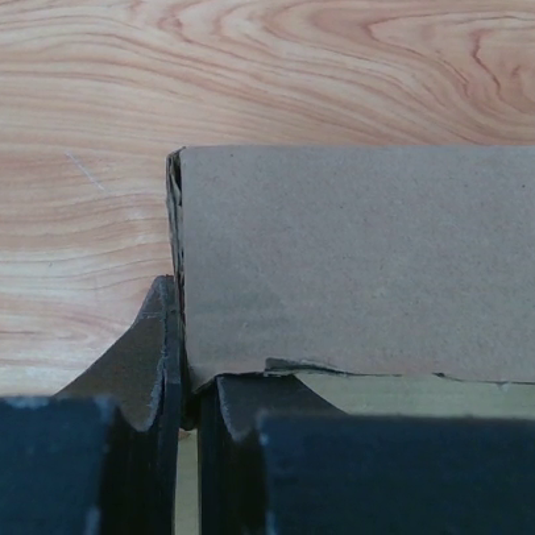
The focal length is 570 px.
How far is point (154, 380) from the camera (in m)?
0.082
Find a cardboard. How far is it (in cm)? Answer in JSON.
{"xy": [471, 264], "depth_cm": 10.1}
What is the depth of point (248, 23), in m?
0.212
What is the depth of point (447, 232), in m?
0.103
